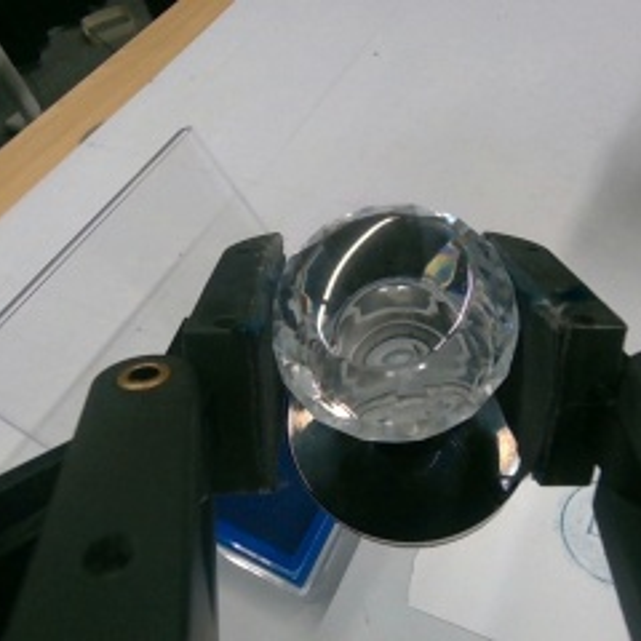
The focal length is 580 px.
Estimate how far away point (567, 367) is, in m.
0.082
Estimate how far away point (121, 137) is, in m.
0.414
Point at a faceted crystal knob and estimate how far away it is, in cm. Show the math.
Position in the image: (393, 303)
Opposite edges: (396, 206), (396, 442)
Size in the image = 442 - 206 = 236 px
Actual size ≈ 4.1 cm
Depth = focal length * actual size / size in the image = 580 * 4.1 / 236 = 10.1 cm
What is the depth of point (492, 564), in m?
0.215
